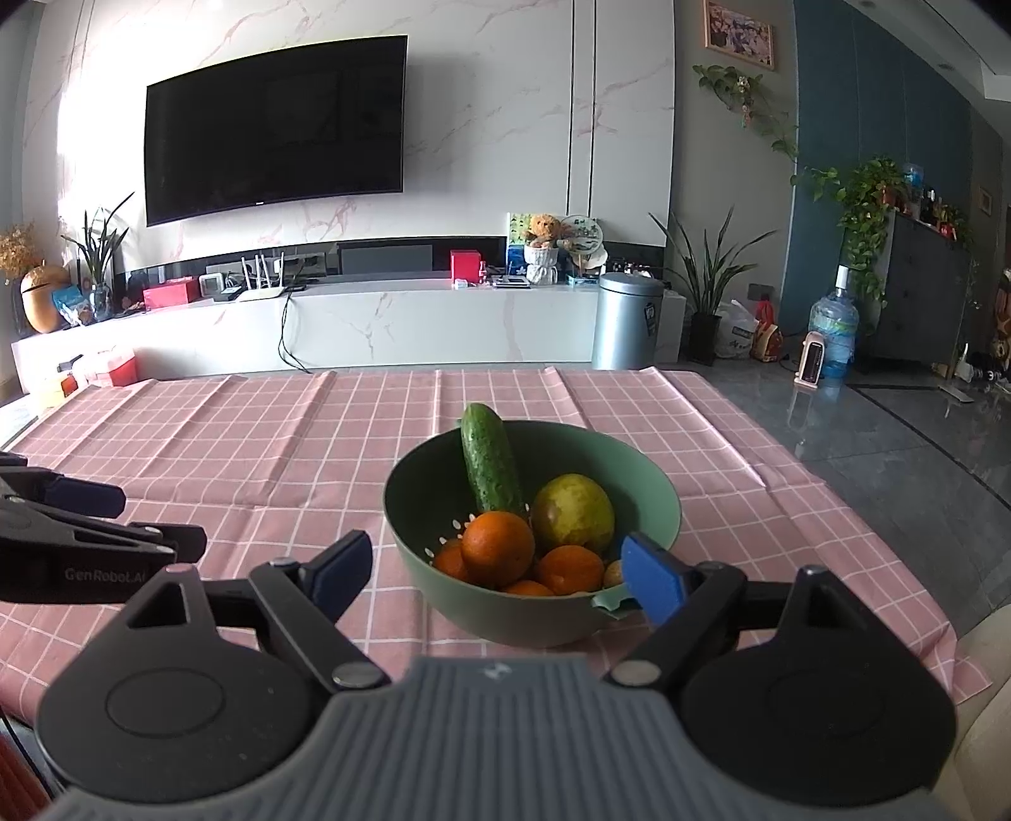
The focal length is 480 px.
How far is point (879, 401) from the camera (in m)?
1.76
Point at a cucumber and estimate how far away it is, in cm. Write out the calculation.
Location: (490, 460)
Opposite edges: (466, 468), (513, 458)
Size in pixels = sqrt((513 - 466)**2 + (468 - 458)**2) = 48 px
Actual size ~ 3.5 cm
Distance from the camera = focal length * actual size / size in pixels = 480 * 3.5 / 48 = 35.0 cm
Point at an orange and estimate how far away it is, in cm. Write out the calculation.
Location: (496, 548)
Opposite edges: (461, 549), (534, 549)
Size in pixels = 534 - 461 = 73 px
Actual size ~ 4.4 cm
Distance from the camera = focal length * actual size / size in pixels = 480 * 4.4 / 73 = 28.9 cm
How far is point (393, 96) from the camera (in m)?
1.49
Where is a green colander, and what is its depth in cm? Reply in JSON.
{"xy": [426, 497], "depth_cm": 35.3}
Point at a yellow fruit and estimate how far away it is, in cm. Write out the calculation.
Location: (570, 511)
Opposite edges: (531, 510), (614, 515)
Size in pixels = sqrt((614 - 531)**2 + (515 - 510)**2) = 83 px
Actual size ~ 6.1 cm
Distance from the camera = focal length * actual size / size in pixels = 480 * 6.1 / 83 = 35.3 cm
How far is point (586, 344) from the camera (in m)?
1.91
